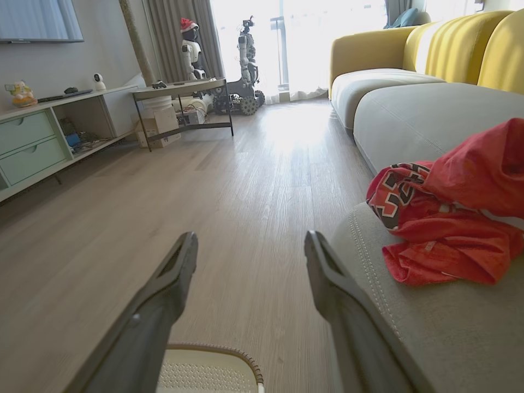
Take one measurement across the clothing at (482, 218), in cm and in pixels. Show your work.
Actual size ≈ 14.4 cm
Edge pixels: (482, 132), (483, 282)
Size in pixels = √((483 - 482)² + (282 - 132)²) = 150 px
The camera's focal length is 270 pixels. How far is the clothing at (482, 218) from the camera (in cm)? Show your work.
Distance from the camera = focal length · actual size / size in pixels = 270 · 14.4 / 150 = 25.9 cm
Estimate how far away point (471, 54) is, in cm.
144.6
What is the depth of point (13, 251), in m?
1.196
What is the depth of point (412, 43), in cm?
226.2
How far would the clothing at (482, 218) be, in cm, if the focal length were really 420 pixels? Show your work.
Distance from the camera = focal length · actual size / size in pixels = 420 · 14.4 / 150 = 40.3 cm
